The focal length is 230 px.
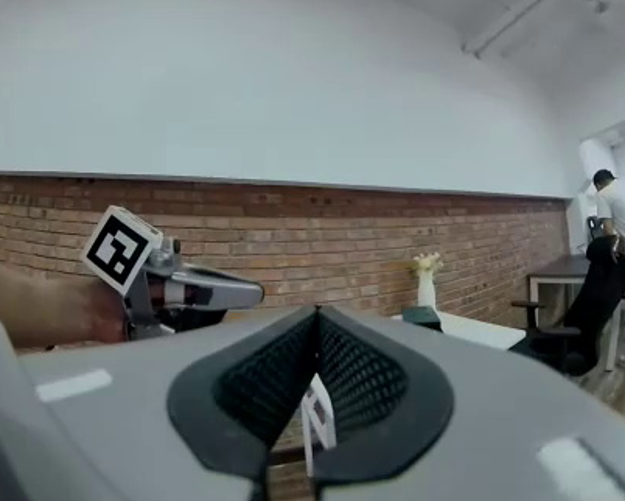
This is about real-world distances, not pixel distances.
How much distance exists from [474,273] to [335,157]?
4.110 ft

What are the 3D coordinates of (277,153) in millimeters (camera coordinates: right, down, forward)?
(-154, -410, 934)

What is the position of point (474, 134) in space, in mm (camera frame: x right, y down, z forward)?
(1156, -761, 1297)

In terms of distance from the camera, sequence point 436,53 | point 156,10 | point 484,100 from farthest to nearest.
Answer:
point 484,100
point 436,53
point 156,10

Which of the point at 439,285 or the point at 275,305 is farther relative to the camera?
the point at 439,285

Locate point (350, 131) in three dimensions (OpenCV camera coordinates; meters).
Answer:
(0.187, -0.574, 1.028)

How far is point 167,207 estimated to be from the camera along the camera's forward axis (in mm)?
945

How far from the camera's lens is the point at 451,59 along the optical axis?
4.207 ft

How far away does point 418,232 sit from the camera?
1.305m

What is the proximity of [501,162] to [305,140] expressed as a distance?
152.8cm

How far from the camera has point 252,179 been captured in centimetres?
91.3

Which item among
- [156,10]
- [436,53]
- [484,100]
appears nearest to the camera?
[156,10]

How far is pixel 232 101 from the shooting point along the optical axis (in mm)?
870

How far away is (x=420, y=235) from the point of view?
1.308 m

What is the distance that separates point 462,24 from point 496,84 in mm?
708

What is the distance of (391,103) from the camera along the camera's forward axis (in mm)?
1099

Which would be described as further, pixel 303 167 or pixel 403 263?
pixel 403 263

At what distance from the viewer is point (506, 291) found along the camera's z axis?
1.550 meters

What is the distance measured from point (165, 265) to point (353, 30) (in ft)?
5.384

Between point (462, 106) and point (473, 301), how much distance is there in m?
1.375

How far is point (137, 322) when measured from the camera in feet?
0.678

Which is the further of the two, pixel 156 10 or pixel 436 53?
pixel 436 53

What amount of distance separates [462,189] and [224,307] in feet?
4.815
